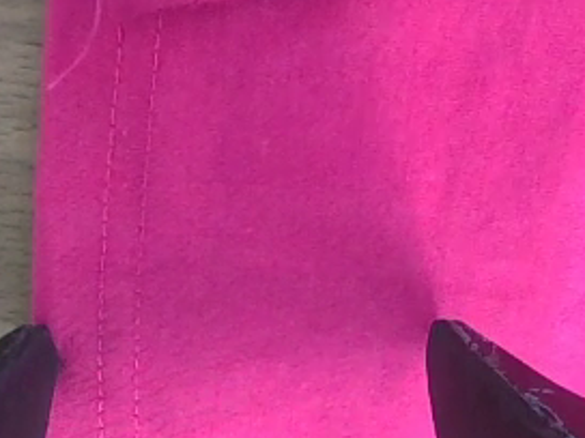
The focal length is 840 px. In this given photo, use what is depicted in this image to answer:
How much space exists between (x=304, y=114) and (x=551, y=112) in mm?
42

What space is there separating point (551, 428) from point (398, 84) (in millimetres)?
66

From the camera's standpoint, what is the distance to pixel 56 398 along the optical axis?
15.1 cm

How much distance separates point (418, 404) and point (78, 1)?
9.5cm

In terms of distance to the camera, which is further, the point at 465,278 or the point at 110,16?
the point at 465,278

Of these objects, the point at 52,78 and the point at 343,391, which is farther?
the point at 343,391

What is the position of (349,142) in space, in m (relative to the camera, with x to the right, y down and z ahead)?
(0.009, -0.013, 0.144)

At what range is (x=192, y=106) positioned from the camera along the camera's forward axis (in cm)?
14.0

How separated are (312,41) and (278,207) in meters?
0.03

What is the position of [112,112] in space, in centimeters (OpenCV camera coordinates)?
(-3.0, -1.8, 13.9)

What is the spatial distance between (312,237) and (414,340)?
0.03 m

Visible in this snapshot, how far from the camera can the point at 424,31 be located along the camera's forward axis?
0.14m

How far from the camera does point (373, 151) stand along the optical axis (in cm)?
14.5

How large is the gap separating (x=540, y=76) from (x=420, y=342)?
52mm

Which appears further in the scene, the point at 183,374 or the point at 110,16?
the point at 183,374

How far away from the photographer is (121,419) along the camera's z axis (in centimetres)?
15.4

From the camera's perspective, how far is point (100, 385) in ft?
0.50

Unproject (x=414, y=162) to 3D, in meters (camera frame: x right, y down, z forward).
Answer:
(0.021, -0.010, 0.146)

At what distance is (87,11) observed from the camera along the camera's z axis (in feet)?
0.43

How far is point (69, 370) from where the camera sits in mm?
150

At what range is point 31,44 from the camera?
0.13 metres
